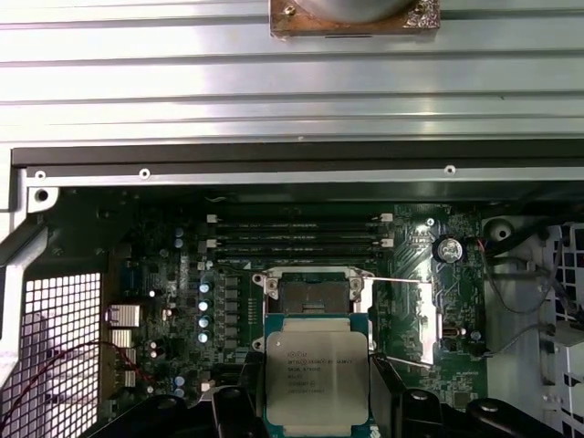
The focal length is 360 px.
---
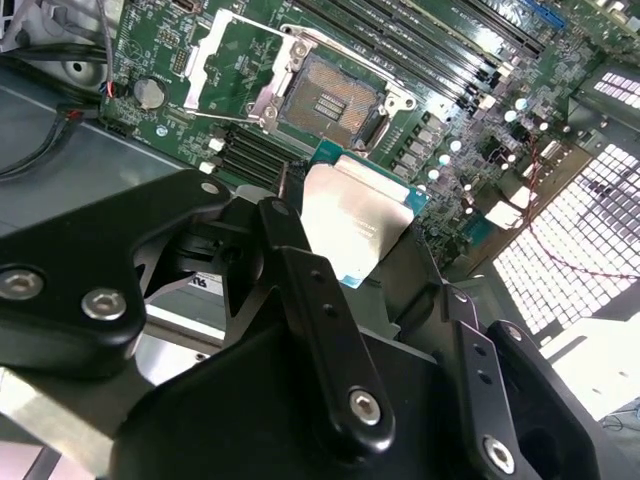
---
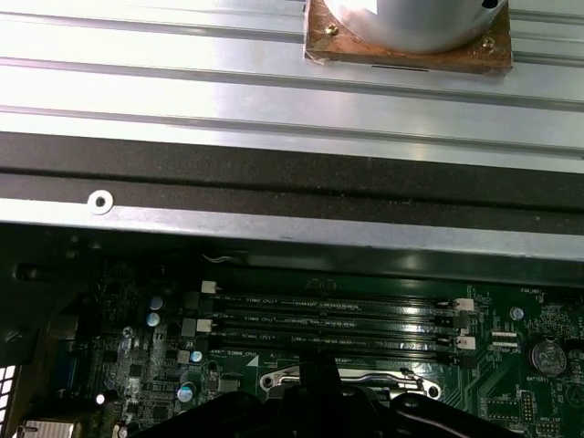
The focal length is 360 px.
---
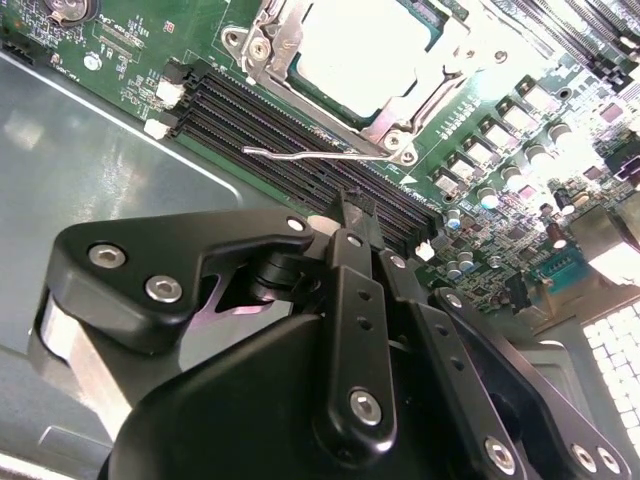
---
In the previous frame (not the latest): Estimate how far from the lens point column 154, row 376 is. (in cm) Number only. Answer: 20.2
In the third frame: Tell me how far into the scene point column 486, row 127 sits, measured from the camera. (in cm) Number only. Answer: 26.8
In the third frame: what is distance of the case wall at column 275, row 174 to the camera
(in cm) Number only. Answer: 7.2
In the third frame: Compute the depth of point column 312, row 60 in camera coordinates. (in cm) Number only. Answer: 27.4
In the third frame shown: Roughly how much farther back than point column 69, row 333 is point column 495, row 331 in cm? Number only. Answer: 3.1
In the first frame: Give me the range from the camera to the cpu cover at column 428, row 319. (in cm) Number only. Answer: 25.7
